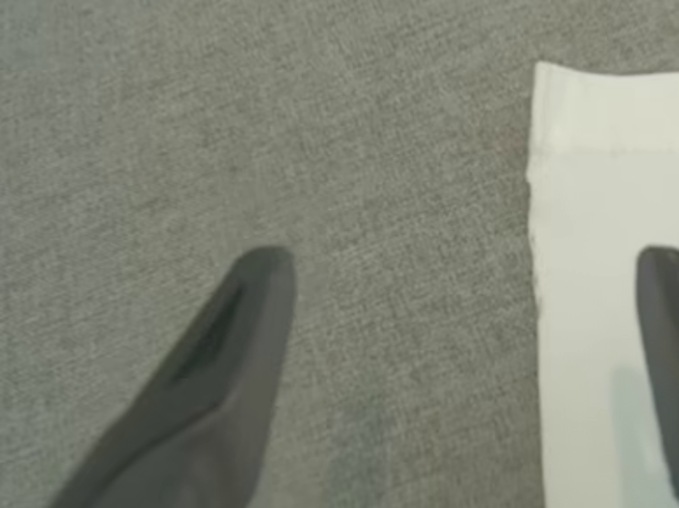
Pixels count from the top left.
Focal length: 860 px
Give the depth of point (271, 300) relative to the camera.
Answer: 9.6 centimeters
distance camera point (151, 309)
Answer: 18.1 centimeters
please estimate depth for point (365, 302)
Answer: 16.9 centimeters
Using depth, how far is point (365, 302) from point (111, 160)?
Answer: 7.2 centimeters
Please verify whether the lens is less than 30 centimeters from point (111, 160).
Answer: yes
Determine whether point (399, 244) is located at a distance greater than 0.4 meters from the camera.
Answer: no
